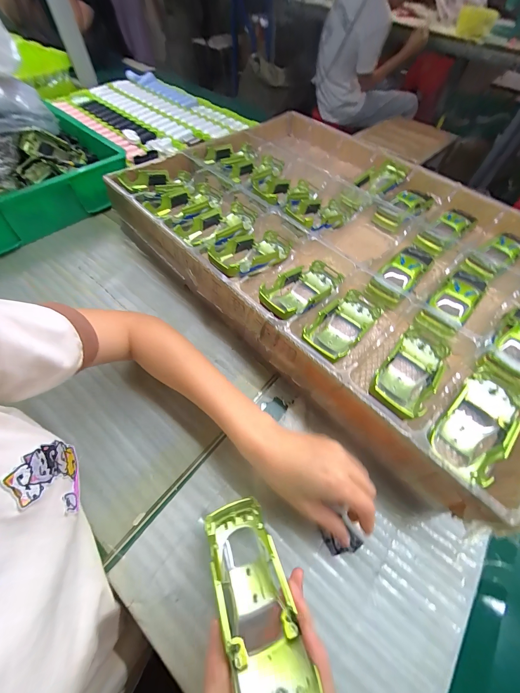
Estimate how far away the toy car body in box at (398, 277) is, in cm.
36.2
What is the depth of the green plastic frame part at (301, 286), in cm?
33.8
